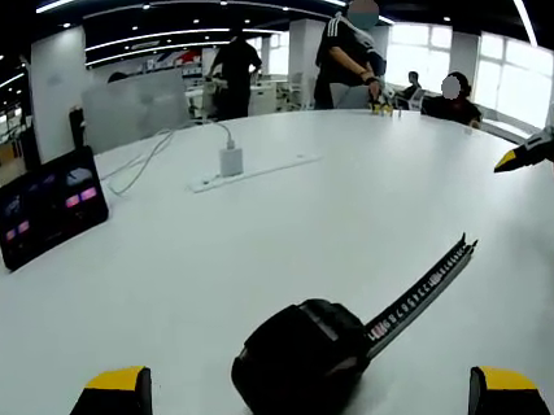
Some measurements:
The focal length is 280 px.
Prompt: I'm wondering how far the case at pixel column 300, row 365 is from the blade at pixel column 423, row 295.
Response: 18.0 centimeters

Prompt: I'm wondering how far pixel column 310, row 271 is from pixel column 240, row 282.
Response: 7.7 centimeters

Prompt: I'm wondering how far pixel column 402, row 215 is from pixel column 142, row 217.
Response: 42.0 centimeters

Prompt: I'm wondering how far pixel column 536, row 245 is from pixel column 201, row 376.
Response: 53.6 centimeters

